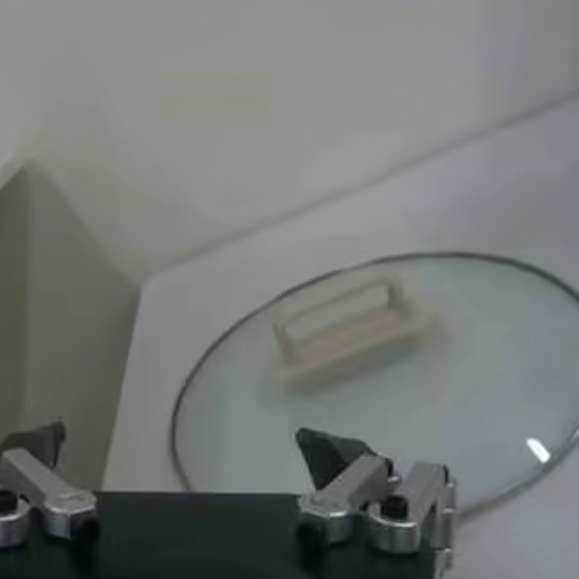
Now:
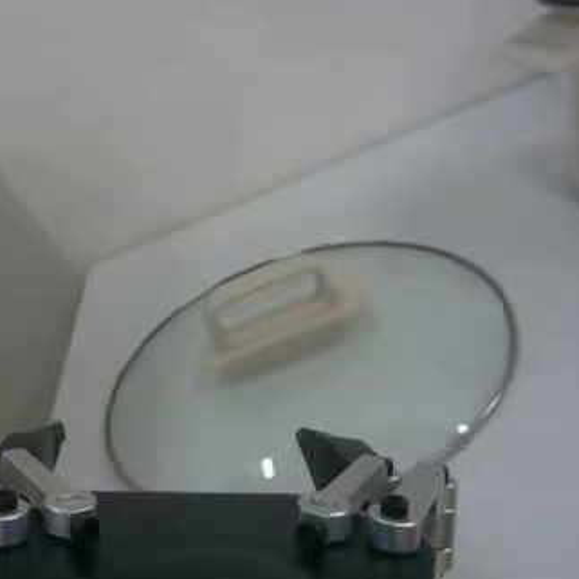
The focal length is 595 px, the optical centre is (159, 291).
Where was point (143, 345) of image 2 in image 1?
[204, 357]
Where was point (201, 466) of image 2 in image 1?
[272, 480]
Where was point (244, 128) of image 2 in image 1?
[301, 139]
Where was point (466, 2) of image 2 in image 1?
[533, 6]
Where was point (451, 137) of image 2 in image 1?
[519, 145]
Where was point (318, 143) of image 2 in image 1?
[377, 153]
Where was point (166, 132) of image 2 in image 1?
[223, 144]
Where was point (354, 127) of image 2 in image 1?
[415, 136]
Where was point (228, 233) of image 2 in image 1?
[286, 245]
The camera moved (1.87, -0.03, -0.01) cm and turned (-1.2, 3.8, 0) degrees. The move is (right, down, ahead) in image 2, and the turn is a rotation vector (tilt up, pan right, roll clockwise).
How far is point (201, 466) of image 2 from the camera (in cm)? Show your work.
Same point in image 1: (272, 480)
Lens distortion: small
Corrected for the turn = (272, 480) rotated by (1.2, -3.8, 0) degrees = (231, 465)
Parallax in x = 231 - 201 = 30 px
Pixels from centre = 231 - 159 = 72 px
Depth = (focal length × move right - pixels from centre × move ahead) / parallax = (595 × 1.87 - 72 × (-0.01)) / 30 = (1112.65 - (-0.72)) / 30 = 1113.37 / 30 = 37.1 cm
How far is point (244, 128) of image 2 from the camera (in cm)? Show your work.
Same point in image 1: (301, 139)
Lens distortion: small
Corrected for the turn = (301, 139) rotated by (1.2, -3.8, 0) degrees = (261, 128)
Parallax in x = 261 - 244 = 17 px
Pixels from centre = 261 - 159 = 102 px
Depth = (focal length × move right - pixels from centre × move ahead) / parallax = (595 × 1.87 - 102 × (-0.01)) / 17 = (1112.65 - (-1.02)) / 17 = 1113.67 / 17 = 65.5 cm
